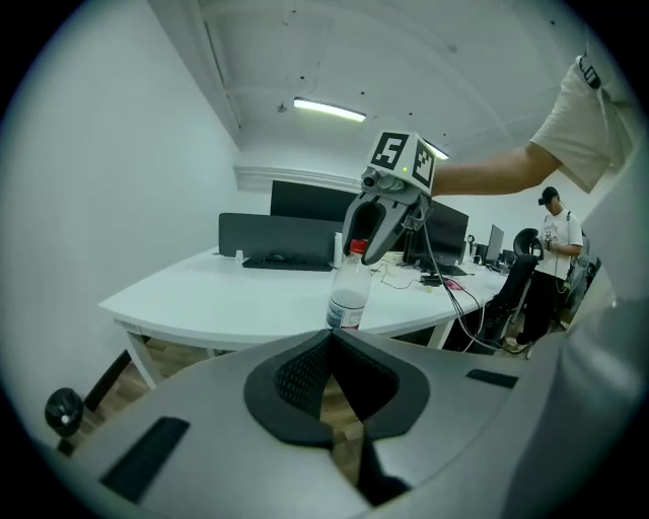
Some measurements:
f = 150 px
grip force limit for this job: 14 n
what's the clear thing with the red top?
it's a plastic bottle.
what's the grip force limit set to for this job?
the grip force limit is 14 n.
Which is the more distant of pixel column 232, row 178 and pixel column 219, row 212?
Pixel column 232, row 178
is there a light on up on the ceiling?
yes, a ceiling light is switched on.
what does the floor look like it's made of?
wood or wood-look planks
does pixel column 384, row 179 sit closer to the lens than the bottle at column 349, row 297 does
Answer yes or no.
Yes
